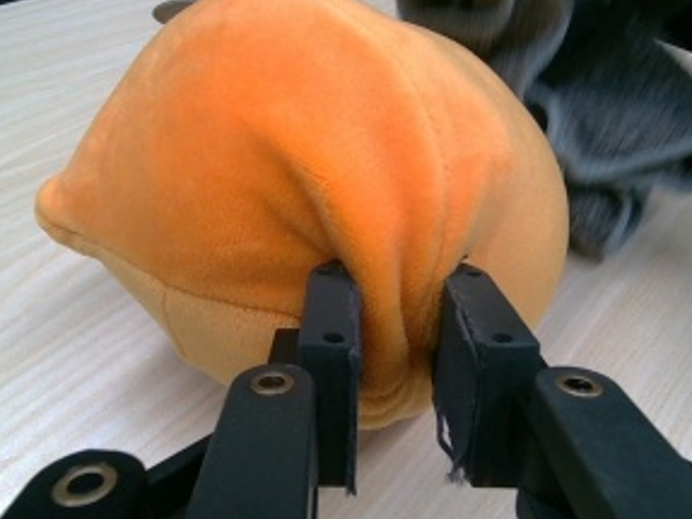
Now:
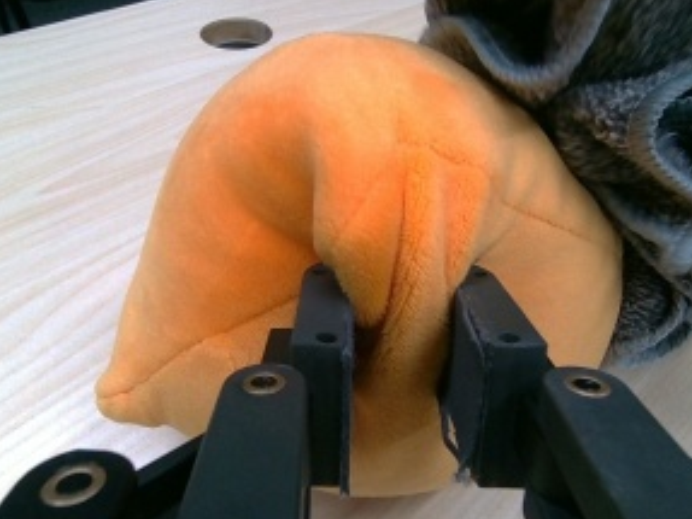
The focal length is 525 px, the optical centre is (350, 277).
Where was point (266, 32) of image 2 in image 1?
hidden
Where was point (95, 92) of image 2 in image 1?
[48, 72]
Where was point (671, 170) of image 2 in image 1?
moved
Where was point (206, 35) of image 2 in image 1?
[158, 15]
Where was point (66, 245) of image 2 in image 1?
[30, 218]
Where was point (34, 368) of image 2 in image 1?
[7, 336]
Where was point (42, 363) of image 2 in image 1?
[14, 331]
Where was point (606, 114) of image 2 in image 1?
moved
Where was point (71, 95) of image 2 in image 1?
[23, 75]
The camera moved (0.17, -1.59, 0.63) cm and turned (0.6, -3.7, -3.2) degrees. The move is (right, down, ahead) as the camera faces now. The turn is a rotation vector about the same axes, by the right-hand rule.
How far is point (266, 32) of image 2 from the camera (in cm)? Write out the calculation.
Match in image 1: hidden, so can't triangulate
Estimated depth ~ 37.6 cm
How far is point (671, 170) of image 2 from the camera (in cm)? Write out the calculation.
Match in image 1: it moved, so can't triangulate
Estimated depth ~ 11.7 cm
